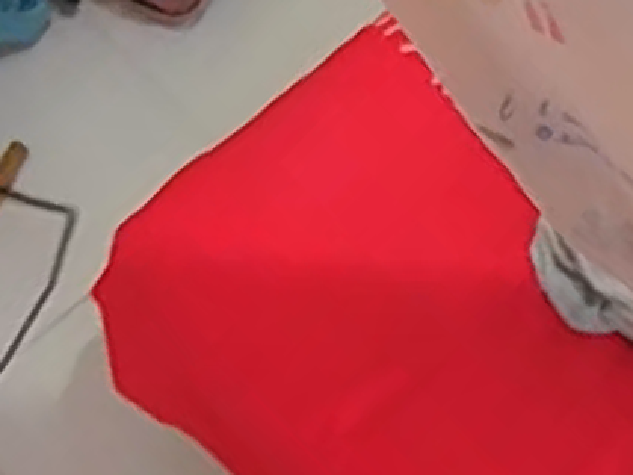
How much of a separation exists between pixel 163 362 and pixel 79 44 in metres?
0.927

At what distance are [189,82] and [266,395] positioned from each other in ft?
2.924

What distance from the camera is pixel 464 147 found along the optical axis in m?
1.338

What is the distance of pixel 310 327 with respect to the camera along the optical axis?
4.389 feet

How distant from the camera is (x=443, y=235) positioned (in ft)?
4.361

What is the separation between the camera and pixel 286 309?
53.09 inches

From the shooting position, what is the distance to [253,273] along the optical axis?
1365mm

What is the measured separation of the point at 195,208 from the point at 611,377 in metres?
0.526

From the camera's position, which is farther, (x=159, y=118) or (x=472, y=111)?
(x=159, y=118)

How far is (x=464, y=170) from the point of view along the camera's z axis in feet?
4.382

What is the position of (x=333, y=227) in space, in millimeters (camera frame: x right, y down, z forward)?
(20, -12, 1358)

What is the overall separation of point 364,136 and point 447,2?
30.19 inches

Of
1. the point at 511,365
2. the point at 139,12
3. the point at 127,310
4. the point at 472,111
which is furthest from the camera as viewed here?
the point at 139,12

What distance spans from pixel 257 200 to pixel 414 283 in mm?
218

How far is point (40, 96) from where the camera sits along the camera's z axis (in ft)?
6.878

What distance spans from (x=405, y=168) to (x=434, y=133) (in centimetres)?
5.4

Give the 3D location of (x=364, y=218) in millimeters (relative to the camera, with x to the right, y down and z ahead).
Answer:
(58, -23, 1351)

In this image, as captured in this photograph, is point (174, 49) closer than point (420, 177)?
No

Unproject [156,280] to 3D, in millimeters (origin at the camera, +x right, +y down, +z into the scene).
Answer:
(-193, 51, 1370)

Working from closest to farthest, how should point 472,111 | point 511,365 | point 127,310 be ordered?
point 472,111 → point 511,365 → point 127,310

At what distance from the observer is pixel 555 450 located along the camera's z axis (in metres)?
1.176

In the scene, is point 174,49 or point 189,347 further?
point 174,49

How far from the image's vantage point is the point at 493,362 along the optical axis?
1.249 metres
